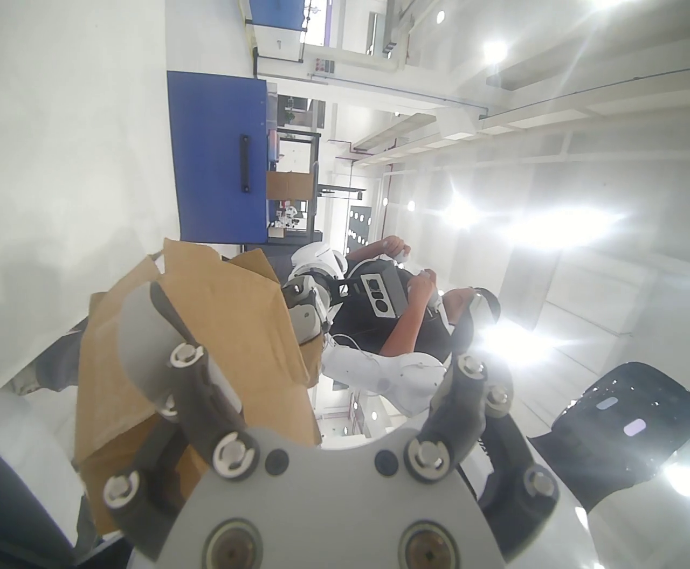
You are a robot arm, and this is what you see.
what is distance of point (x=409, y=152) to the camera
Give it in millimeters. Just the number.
6917

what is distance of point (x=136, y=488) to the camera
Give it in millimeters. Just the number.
62

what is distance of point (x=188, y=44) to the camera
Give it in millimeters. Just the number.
2169

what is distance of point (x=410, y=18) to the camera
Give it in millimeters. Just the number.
4833

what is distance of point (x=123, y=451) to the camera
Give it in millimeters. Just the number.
106

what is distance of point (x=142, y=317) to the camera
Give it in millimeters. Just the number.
85

